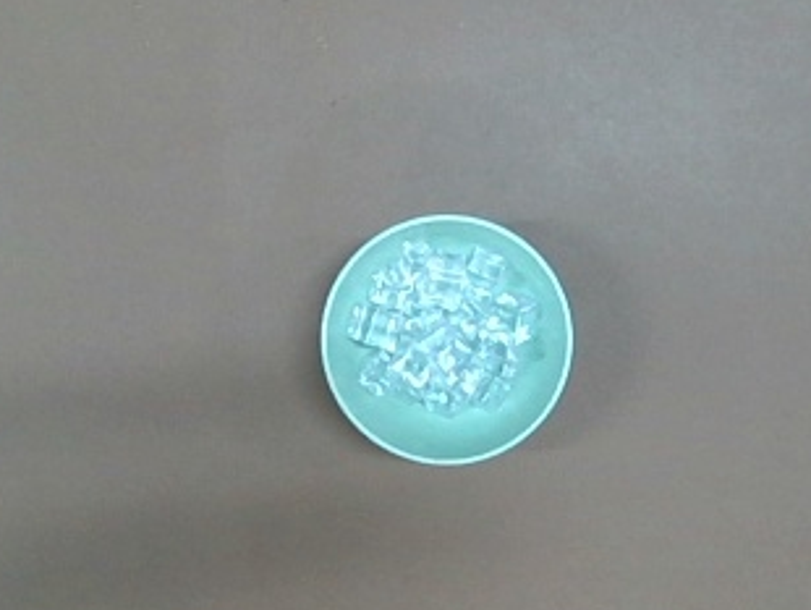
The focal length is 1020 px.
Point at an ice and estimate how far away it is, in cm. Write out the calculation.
Location: (443, 331)
Opposite edges: (350, 317), (534, 340)
Apparent size = √((534 − 350)² + (340 − 317)²) = 185 px
True size ≈ 10.4 cm
Distance = focal length × true size ÷ apparent size = 1020 × 10.4 ÷ 185 = 57.3 cm
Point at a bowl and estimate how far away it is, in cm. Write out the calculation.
Location: (338, 352)
Opposite edges: (358, 251), (535, 429)
Apparent size = √((535 − 358)² + (429 − 251)²) = 251 px
True size ≈ 13.6 cm
Distance = focal length × true size ÷ apparent size = 1020 × 13.6 ÷ 251 = 55.3 cm
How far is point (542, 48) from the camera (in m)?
0.574
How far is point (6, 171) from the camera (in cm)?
58.0
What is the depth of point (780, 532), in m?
0.614
